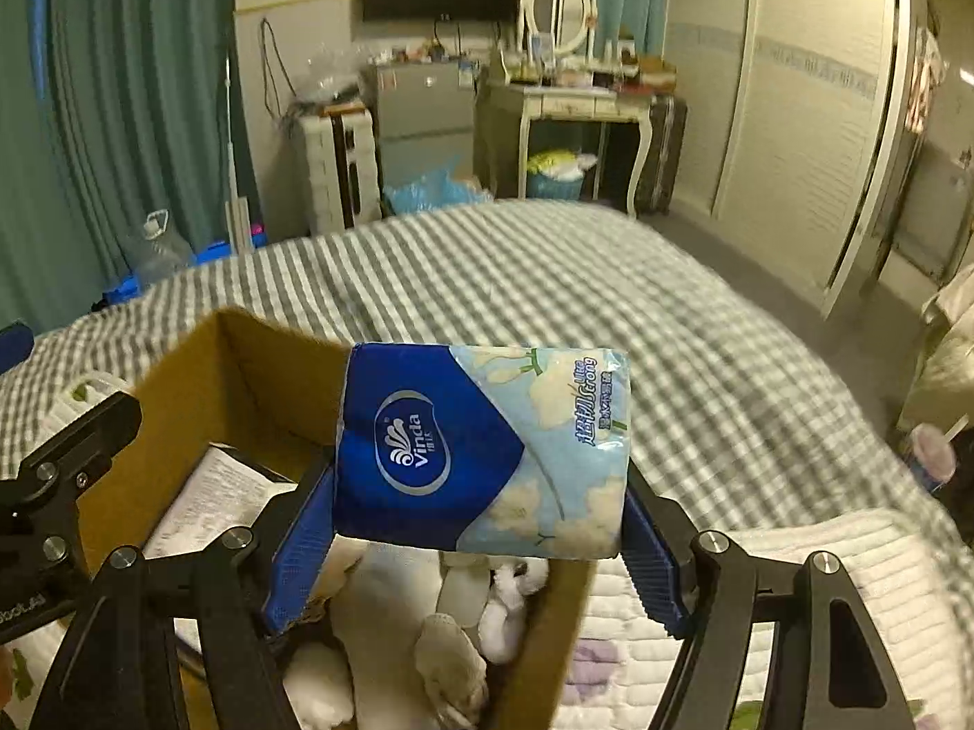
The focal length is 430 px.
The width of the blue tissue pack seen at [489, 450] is 5 cm.
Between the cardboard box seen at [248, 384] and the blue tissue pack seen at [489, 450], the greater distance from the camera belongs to the cardboard box.
